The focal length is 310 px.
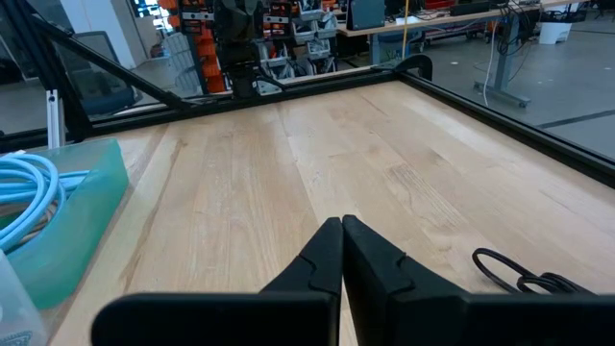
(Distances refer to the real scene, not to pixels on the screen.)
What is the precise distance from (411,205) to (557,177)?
0.172m

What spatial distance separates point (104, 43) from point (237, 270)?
362.1cm

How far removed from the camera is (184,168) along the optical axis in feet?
1.577

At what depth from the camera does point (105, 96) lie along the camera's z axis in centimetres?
298.6

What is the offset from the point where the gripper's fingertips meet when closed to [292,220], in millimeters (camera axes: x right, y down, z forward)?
(-28, 31, 231)

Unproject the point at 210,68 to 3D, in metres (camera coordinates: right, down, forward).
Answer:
(-0.822, -0.899, 2.611)

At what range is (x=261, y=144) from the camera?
52.2cm

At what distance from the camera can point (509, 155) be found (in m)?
0.398

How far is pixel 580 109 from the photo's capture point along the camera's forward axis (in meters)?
2.368

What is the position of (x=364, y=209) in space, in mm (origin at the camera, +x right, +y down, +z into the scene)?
(62, 37, 341)

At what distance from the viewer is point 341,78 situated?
29.93 inches

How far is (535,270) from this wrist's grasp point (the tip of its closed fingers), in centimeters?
22.7

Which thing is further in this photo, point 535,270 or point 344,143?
point 344,143

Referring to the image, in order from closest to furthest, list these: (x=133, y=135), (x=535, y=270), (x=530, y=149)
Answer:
1. (x=535, y=270)
2. (x=530, y=149)
3. (x=133, y=135)

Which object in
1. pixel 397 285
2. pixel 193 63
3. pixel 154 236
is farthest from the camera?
pixel 193 63

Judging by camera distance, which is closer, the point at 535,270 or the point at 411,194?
the point at 535,270

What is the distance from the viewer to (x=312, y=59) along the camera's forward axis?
2266 mm

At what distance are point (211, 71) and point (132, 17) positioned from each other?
2822mm

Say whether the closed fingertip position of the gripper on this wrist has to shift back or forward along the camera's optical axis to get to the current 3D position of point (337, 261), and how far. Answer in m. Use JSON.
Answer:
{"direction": "back", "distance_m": 0.039}

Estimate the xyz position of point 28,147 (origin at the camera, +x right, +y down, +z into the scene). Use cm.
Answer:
(-59.8, -5.9, 65.5)

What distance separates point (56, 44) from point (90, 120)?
0.160m

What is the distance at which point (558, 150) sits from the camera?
1.234 ft

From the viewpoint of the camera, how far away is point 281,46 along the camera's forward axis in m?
2.227

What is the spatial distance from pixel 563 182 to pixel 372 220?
0.218 meters

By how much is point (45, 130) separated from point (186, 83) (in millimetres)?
2221

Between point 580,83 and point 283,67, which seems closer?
point 283,67

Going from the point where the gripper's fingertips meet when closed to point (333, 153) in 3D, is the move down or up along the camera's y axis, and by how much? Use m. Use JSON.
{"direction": "up", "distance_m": 0.051}
